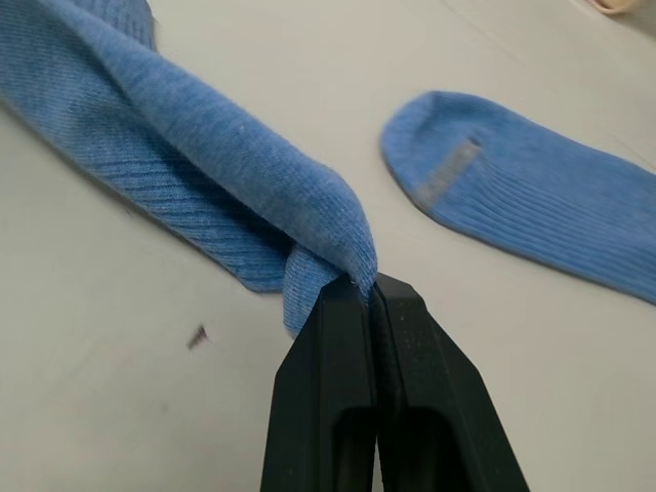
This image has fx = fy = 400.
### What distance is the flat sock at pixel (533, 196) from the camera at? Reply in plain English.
The flat sock at pixel (533, 196) is at a depth of 16.1 cm.

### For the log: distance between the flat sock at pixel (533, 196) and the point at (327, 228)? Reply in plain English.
The distance separating the flat sock at pixel (533, 196) and the point at (327, 228) is roughly 10.8 cm.

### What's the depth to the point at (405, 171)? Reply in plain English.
Seen from the camera, the point at (405, 171) lies at a depth of 15.5 cm.

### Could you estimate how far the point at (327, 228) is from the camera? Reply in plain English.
Along the camera's viewing axis, the point at (327, 228) is 9.4 cm out.

